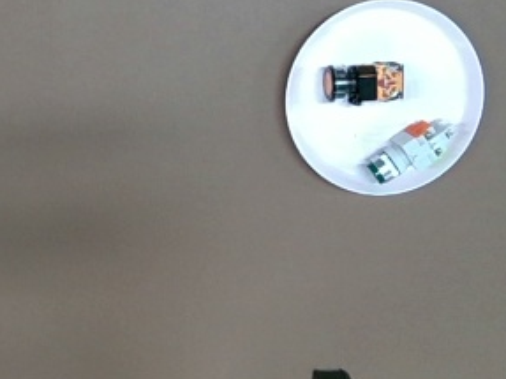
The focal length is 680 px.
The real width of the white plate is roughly 186 millimeters.
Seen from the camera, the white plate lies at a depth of 653 millimeters.
